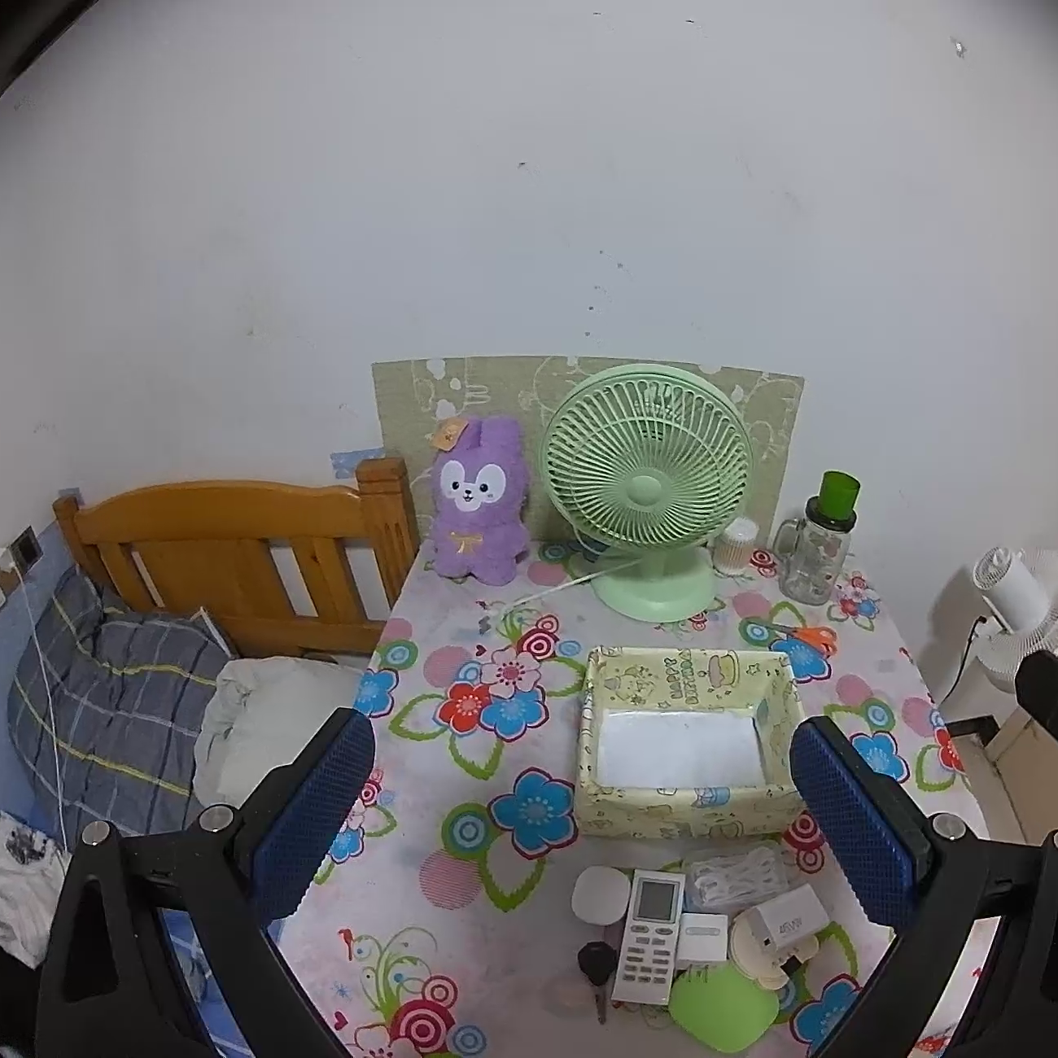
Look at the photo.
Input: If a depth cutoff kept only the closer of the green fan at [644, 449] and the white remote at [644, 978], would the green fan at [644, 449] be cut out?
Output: yes
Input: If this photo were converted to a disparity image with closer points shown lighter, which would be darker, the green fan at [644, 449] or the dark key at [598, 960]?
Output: the green fan
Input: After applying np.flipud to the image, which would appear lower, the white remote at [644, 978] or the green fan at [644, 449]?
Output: the green fan
